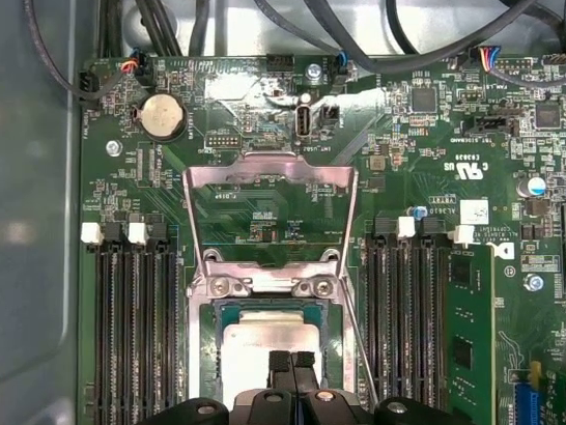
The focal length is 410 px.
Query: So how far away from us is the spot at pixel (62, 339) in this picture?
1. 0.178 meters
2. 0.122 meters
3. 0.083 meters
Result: 1.
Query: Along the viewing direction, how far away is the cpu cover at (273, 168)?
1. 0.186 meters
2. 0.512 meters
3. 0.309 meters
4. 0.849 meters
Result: 1.
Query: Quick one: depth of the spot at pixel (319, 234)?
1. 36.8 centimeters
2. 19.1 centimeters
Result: 2.
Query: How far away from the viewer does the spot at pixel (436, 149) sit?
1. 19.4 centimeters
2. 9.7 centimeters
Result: 1.
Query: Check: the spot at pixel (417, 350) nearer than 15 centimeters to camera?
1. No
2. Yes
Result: 1.
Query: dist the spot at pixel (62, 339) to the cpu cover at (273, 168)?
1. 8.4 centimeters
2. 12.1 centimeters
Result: 2.
